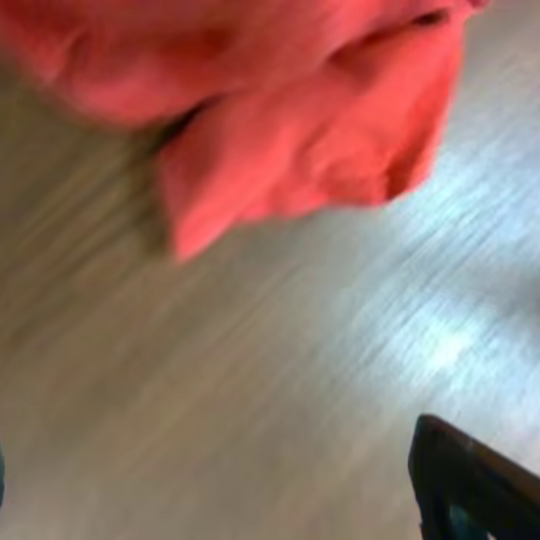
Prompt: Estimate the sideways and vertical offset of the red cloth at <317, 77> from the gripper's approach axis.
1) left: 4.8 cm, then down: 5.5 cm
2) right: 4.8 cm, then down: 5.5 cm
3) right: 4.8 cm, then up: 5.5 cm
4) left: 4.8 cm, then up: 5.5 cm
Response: 3) right: 4.8 cm, then up: 5.5 cm

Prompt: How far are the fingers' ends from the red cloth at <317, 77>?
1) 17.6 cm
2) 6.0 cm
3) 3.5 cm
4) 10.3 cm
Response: 1) 17.6 cm

